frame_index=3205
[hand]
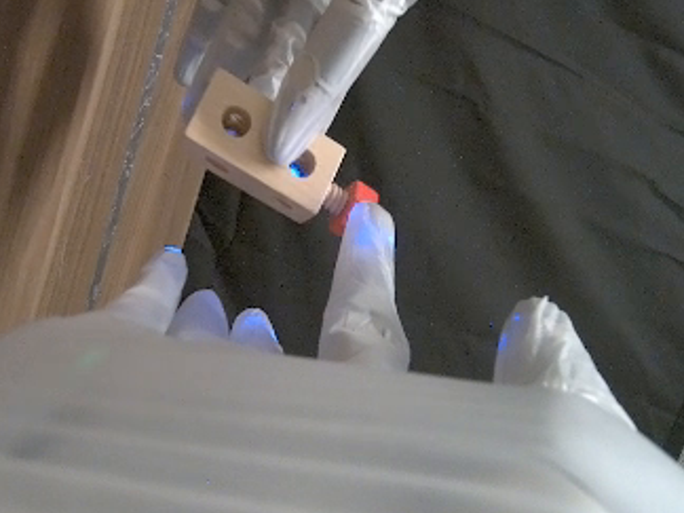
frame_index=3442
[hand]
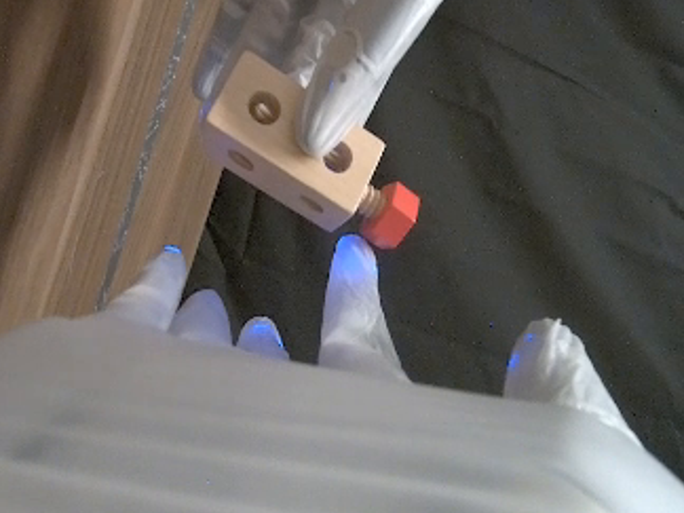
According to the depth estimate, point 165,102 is 14.9 inches from the camera.
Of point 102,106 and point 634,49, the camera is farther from point 634,49.
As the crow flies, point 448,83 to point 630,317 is 16.0 inches.
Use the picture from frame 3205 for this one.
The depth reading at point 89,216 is 13.5 inches.
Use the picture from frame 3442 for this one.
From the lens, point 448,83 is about 26.0 inches away.
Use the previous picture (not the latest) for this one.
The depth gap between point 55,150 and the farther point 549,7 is 15.3 inches.
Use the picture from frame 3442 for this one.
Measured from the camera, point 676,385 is 27.8 inches away.
